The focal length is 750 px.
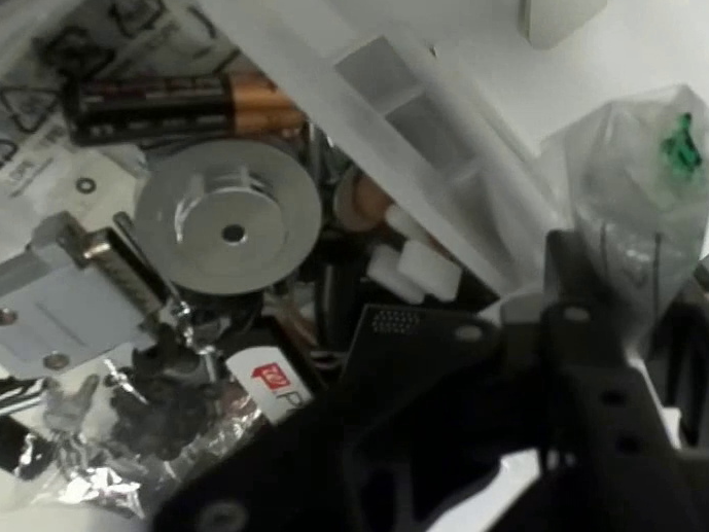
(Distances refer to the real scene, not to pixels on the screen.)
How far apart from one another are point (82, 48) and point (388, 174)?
0.226 feet

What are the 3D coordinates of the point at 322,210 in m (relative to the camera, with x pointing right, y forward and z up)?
(-0.008, 0.200, 0.015)

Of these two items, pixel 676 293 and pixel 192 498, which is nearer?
pixel 192 498

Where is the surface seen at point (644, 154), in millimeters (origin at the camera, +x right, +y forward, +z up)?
(57, 142, 22)

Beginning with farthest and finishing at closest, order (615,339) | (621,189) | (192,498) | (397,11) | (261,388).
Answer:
(397,11)
(261,388)
(621,189)
(615,339)
(192,498)

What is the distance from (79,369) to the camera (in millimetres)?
219

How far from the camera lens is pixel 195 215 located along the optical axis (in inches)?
7.35

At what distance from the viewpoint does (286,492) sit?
3.51 inches

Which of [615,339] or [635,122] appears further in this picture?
[635,122]

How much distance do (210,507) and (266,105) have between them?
10.6 centimetres

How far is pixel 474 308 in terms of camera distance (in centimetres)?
20.9

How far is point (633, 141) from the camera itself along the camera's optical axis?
0.471 feet

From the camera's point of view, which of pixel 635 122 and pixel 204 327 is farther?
pixel 204 327

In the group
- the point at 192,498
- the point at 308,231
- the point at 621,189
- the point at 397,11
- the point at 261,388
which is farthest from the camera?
the point at 397,11

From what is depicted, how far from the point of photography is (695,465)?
0.088 metres

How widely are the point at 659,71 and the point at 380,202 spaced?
0.691ft

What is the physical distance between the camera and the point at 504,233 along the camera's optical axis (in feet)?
0.648

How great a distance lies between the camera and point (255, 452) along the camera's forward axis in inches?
3.79

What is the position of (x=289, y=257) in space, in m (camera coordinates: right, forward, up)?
(-0.016, 0.200, 0.002)

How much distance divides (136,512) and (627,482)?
198 mm

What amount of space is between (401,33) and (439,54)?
0.073 ft

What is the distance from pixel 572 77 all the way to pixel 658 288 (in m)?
0.224

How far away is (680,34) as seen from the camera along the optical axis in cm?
33.2
